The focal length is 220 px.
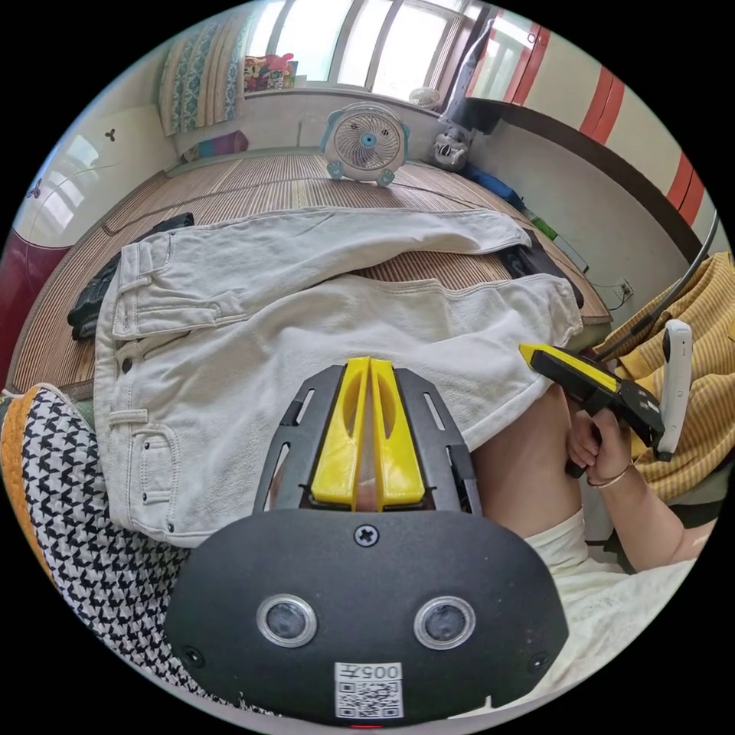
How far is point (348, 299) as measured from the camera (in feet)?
1.06

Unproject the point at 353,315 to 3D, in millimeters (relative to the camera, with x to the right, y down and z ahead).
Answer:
(-24, -85, 317)

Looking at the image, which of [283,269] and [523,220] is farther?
[523,220]

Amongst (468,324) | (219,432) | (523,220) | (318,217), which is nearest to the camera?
(219,432)

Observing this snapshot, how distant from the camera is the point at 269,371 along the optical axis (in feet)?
0.80

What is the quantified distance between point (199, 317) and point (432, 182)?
51.27 inches

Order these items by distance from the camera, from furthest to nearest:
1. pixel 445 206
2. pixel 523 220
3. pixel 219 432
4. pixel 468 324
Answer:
pixel 523 220 → pixel 445 206 → pixel 468 324 → pixel 219 432

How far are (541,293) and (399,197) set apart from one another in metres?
0.59

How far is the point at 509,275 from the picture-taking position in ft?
1.71

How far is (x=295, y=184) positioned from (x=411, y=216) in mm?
438

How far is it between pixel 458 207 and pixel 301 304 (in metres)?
0.88

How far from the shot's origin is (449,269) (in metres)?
0.45

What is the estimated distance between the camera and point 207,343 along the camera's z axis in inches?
9.67

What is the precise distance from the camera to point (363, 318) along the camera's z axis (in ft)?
1.05

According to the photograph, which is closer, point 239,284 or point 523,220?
point 239,284

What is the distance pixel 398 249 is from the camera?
1.285 feet

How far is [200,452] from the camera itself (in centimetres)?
18.4

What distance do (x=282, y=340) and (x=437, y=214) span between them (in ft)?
2.32

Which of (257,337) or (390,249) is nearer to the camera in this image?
(257,337)

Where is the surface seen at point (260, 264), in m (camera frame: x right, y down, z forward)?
(-0.182, -0.180, 0.309)

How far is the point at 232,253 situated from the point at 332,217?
0.874ft

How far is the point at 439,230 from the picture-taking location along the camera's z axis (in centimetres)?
46.7

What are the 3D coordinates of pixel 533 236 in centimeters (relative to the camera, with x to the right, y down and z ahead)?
(67.6, -55.7, 63.0)
